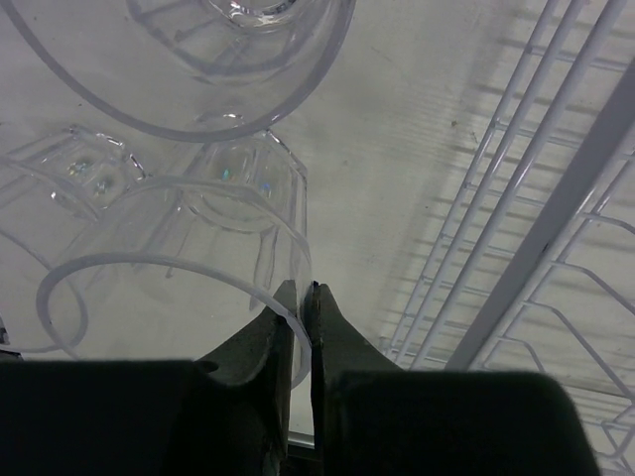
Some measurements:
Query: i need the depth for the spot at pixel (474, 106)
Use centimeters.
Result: 17.6 centimeters
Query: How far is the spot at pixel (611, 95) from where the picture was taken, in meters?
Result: 0.166 meters
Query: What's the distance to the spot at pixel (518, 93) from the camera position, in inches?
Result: 6.7 inches
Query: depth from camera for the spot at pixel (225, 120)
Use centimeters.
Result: 19.5 centimeters
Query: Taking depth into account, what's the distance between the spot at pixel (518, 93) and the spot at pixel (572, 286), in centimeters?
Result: 12.9 centimeters
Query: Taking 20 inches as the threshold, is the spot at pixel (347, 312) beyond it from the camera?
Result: nope
